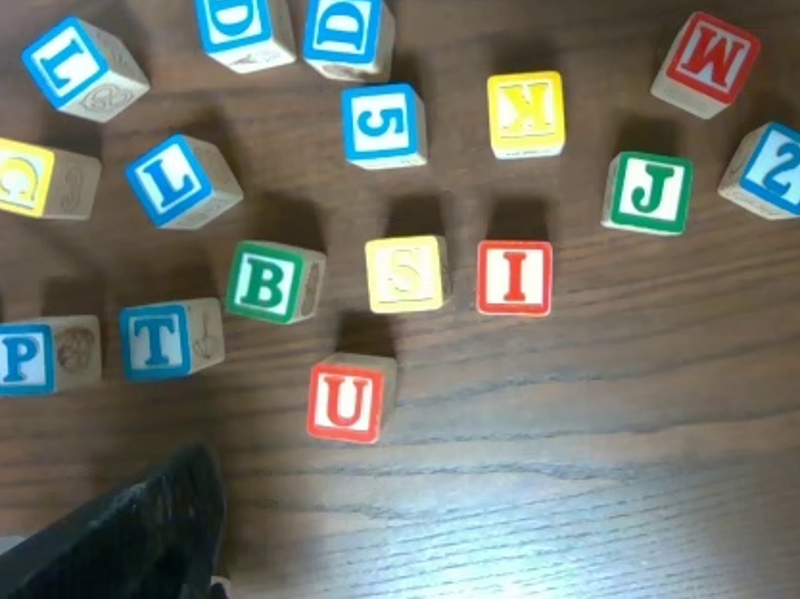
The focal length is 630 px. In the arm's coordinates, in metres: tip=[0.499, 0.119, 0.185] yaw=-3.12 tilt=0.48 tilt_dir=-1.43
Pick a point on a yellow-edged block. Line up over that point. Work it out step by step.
Yellow-edged block: at (522, 93)
Where the gripper would land: (519, 348)
Offset right in the image ≈ 0.001 m
Offset up in the image ≈ 0.107 m
Image right, in the arm's axes = (cos(yaw), sin(yaw)) = (cos(-3.12), sin(-3.12)) = (-1.000, -0.022)
Image up, in the arm's axes = (-sin(yaw), cos(yaw)) = (0.022, -1.000)
Move = offset right * image right + offset up * image up = 0.001 * (-1.000, -0.022) + 0.107 * (0.022, -1.000) = (0.001, -0.107) m
Goal = tip + move = (0.499, 0.119) + (0.001, -0.107) = (0.500, 0.012) m
Distance to move = sqrt(0.001^2 + (-0.107)^2) = 0.107 m
Already lined up (within 0.02 m)? 0.107 >= 0.02, so no
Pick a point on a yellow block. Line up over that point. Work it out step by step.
Yellow block: at (407, 285)
Where the gripper would land: (519, 348)
Offset right in the image ≈ -0.045 m
Offset up in the image ≈ 0.029 m
Image right, in the arm's axes = (cos(yaw), sin(yaw)) = (cos(-3.12), sin(-3.12)) = (-1.000, -0.022)
Image up, in the arm's axes = (-sin(yaw), cos(yaw)) = (0.022, -1.000)
Move = offset right * image right + offset up * image up = -0.045 * (-1.000, -0.022) + 0.029 * (0.022, -1.000) = (0.046, -0.028) m
Goal = tip + move = (0.499, 0.119) + (0.046, -0.028) = (0.545, 0.091) m
Distance to move = sqrt(0.046^2 + (-0.028)^2) = 0.054 m
Already lined up (within 0.02 m)? 0.054 >= 0.02, so no
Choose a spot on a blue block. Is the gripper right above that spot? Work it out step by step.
Blue block: at (156, 340)
Where the gripper would land: (519, 348)
Offset right in the image ≈ -0.153 m
Offset up in the image ≈ 0.003 m
Image right, in the arm's axes = (cos(yaw), sin(yaw)) = (cos(-3.12), sin(-3.12)) = (-1.000, -0.022)
Image up, in the arm's axes = (-sin(yaw), cos(yaw)) = (0.022, -1.000)
Move = offset right * image right + offset up * image up = -0.153 * (-1.000, -0.022) + 0.003 * (0.022, -1.000) = (0.153, 0.000) m
Goal = tip + move = (0.499, 0.119) + (0.153, 0.000) = (0.652, 0.119) m
Distance to move = sqrt(0.153^2 + 0.000^2) = 0.153 m
Lined up (within 0.02 m)? 0.153 >= 0.02, so no
